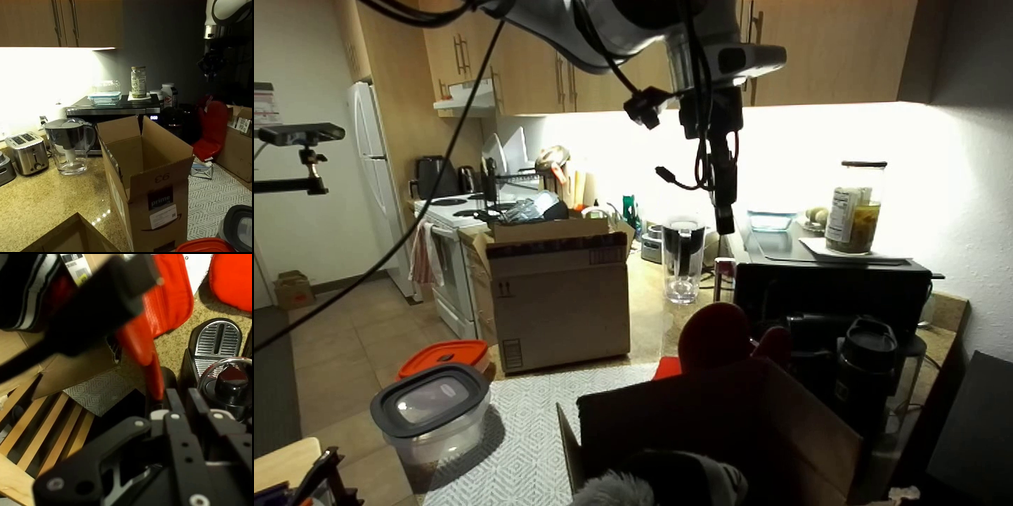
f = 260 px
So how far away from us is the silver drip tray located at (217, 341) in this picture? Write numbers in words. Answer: Fifty-three centimetres.
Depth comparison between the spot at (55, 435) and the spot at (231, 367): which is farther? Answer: The spot at (55, 435).
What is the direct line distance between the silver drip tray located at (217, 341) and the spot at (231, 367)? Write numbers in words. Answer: Eleven centimetres.
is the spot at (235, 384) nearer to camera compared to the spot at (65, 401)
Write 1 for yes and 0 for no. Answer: 1
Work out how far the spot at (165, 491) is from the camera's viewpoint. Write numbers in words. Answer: Eight centimetres.
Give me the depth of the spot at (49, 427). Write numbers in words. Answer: Eighty centimetres.
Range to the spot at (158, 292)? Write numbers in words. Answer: Forty-five centimetres.
